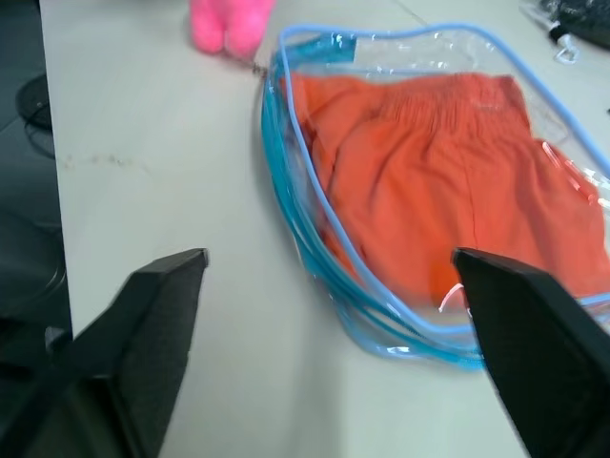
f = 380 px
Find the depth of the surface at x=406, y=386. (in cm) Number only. 17.8
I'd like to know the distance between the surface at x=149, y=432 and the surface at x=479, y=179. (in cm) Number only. 24.1
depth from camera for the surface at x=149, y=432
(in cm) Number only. 6.6
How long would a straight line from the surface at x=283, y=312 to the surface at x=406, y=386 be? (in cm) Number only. 6.9
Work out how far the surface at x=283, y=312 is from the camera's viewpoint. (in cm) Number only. 19.4
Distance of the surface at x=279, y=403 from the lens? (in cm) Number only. 16.7
